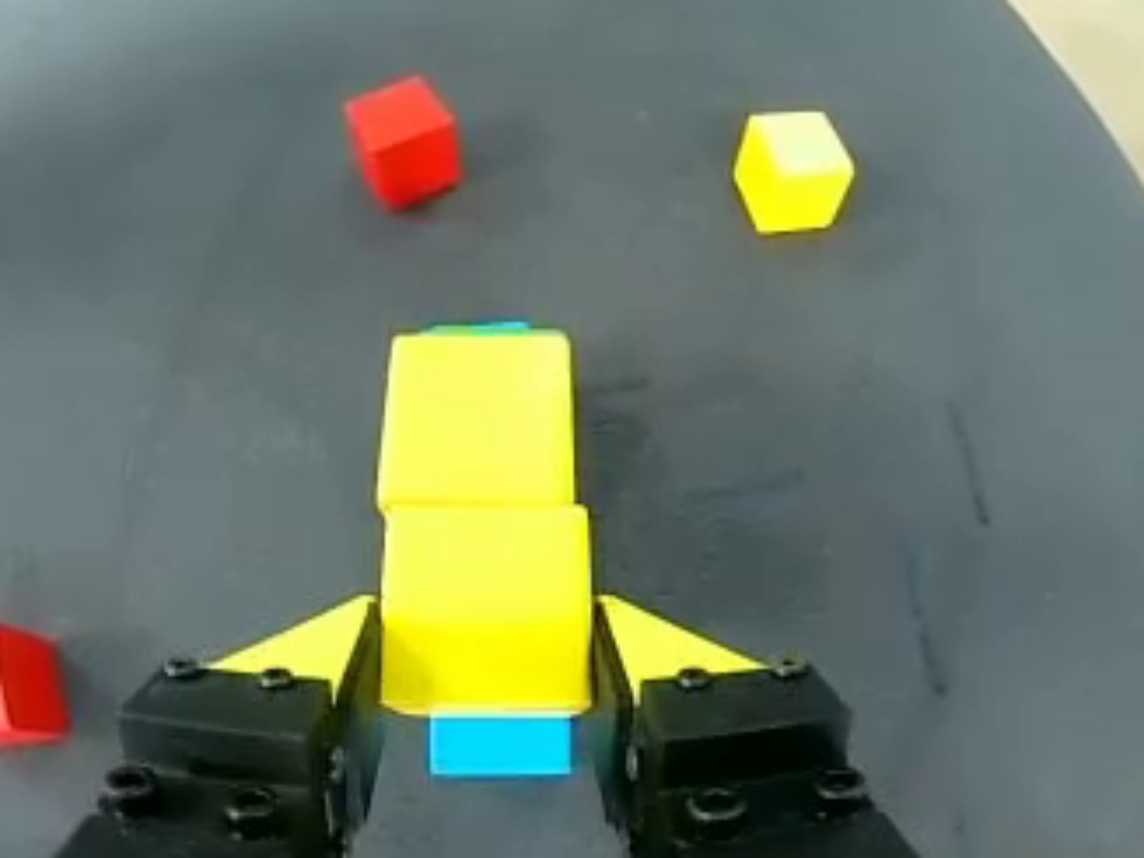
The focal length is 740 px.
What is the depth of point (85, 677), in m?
0.17
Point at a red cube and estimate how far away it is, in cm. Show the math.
Location: (400, 127)
Edges: (362, 161), (453, 123)
Apparent span = √((453 - 362)² + (161 - 123)²) = 99 px
Real span ≈ 3.3 cm
Depth = focal length × real span / apparent span = 740 × 3.3 / 99 = 24.7 cm
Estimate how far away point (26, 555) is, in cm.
19.2
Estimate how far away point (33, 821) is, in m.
0.15
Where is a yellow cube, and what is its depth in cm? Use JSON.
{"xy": [795, 169], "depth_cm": 22.7}
